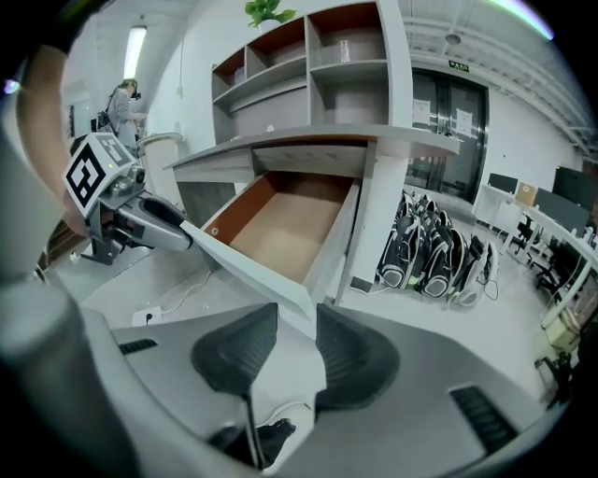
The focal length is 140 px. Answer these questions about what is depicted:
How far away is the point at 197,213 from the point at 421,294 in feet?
4.632

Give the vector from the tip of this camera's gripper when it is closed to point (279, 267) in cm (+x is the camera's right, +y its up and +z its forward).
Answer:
(-1.9, 1.0, 8.7)

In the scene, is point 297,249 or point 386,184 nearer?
point 297,249

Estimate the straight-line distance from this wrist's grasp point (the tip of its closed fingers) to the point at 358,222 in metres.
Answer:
0.149

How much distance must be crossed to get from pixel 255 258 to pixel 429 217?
1.189 meters

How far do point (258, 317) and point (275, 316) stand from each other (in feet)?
0.076

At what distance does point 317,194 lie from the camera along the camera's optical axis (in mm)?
274

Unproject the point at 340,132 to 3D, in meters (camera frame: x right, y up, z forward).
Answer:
(0.041, 0.102, 0.116)

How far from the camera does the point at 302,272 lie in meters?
0.182

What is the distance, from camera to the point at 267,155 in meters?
0.232

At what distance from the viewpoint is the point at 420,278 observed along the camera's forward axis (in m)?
0.636

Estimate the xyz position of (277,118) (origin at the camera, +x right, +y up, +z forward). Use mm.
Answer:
(-99, 570, 556)

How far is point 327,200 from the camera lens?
257mm

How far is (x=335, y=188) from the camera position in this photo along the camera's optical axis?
272mm

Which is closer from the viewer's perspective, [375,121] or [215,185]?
[375,121]

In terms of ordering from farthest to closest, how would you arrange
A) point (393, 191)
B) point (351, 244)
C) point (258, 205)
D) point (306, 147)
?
point (393, 191)
point (258, 205)
point (351, 244)
point (306, 147)

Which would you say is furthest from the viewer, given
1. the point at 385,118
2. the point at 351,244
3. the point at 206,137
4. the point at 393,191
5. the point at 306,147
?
the point at 206,137

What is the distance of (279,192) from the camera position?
30.4 centimetres

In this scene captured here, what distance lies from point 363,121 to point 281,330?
894 millimetres

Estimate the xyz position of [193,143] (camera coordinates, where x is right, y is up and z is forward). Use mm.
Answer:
(-1023, 914, 1039)

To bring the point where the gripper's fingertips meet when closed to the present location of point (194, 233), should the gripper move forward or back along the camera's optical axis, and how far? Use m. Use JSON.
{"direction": "forward", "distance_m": 0.038}

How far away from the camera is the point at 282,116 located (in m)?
0.541

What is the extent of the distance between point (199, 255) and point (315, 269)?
3.395 feet

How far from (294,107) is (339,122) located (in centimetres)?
22.5

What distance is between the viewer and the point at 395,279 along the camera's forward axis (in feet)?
2.206

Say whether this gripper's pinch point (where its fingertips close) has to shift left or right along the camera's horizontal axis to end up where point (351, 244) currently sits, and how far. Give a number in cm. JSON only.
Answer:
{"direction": "right", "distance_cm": 9.2}
